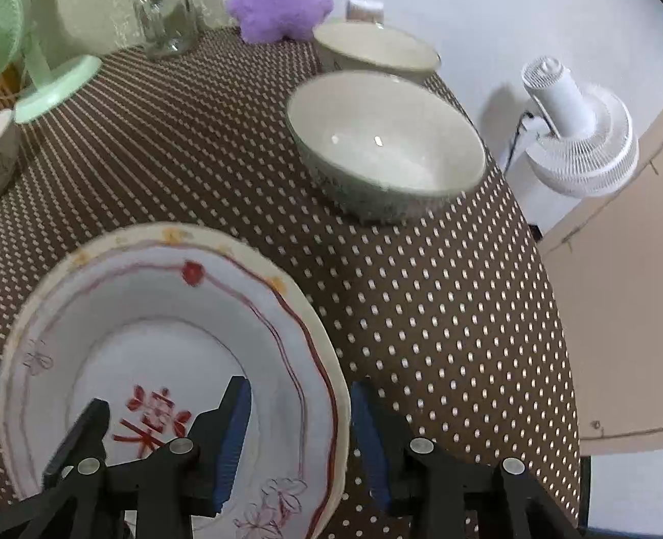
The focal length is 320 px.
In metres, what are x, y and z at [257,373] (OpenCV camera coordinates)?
(-0.028, 0.039, 0.114)

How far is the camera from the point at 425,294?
205 millimetres

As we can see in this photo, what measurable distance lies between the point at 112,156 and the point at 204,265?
0.217 metres

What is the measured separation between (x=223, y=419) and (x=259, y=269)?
6.2 centimetres

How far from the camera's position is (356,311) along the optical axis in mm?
193

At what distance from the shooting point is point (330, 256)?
0.208 metres

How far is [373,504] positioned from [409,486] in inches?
4.48

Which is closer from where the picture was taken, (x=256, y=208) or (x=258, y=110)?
(x=256, y=208)

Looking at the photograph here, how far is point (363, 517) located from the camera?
0.138 m

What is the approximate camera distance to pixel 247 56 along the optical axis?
0.330 metres

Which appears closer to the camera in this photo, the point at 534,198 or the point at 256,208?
the point at 256,208

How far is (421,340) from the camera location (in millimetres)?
190

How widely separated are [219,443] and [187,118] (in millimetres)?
294

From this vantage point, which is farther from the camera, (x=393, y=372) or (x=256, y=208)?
(x=256, y=208)

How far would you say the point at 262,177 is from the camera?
23.2cm

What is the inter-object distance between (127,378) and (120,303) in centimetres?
3.5

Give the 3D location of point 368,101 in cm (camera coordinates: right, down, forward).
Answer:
(3.0, -12.5, 21.0)

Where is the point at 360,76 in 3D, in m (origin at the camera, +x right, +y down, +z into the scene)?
(0.025, -0.142, 0.201)

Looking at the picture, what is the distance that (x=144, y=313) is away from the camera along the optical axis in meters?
0.122

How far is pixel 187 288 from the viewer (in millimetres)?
120

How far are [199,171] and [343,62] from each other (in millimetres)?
154

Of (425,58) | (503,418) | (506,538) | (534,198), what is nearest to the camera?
(506,538)

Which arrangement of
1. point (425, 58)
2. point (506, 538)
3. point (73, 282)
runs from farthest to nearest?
point (425, 58)
point (73, 282)
point (506, 538)
